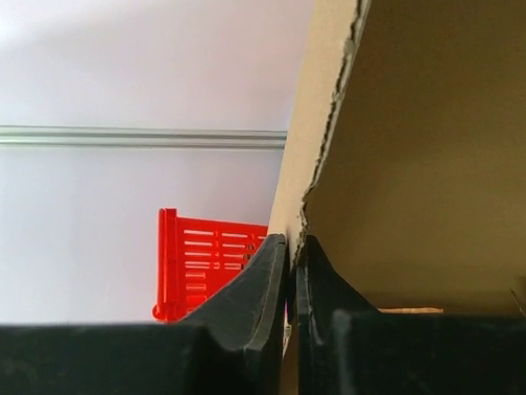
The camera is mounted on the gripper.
Input: Distance of the red basket seen at (207, 247) from the gripper fingertips?
Output: 18 inches
Input: whats the distance gripper tips -> the brown cardboard box seen at (520, 95)
Output: 4 inches
